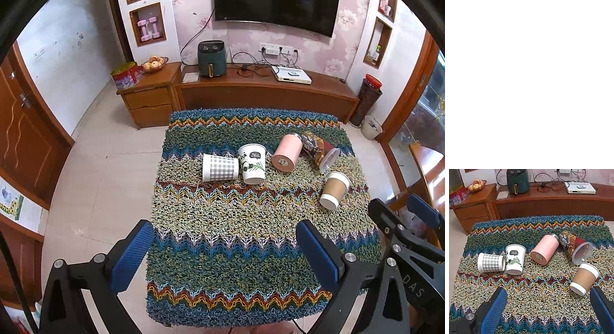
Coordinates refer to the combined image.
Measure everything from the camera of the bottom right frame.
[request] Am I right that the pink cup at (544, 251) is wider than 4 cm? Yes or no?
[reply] yes
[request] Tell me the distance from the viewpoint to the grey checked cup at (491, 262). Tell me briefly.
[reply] About 40.6 cm from the camera.
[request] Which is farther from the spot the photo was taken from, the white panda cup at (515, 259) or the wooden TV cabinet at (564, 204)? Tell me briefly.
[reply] The wooden TV cabinet, by depth.
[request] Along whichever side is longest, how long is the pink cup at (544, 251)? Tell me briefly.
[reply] Around 11.7 cm long.
